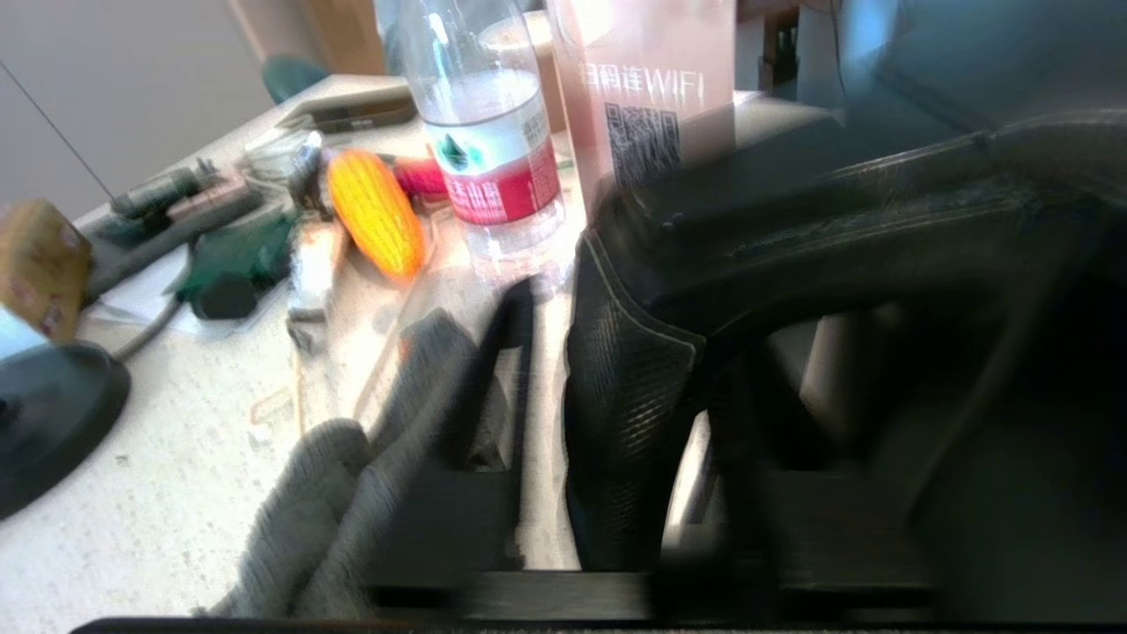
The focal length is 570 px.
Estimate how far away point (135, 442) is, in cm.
32.4
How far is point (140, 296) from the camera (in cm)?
43.4
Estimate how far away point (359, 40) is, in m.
1.971
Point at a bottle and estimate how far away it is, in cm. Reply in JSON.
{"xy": [471, 73], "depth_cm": 26.5}
